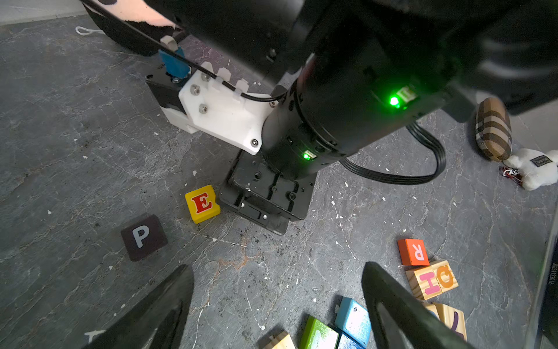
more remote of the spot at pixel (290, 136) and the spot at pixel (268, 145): The spot at pixel (268, 145)
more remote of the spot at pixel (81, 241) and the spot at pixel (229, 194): The spot at pixel (81, 241)
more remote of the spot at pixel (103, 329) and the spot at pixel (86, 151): The spot at pixel (86, 151)
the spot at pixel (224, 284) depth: 198 millimeters
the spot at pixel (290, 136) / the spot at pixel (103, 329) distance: 220 millimeters
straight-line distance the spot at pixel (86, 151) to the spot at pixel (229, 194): 191 millimeters
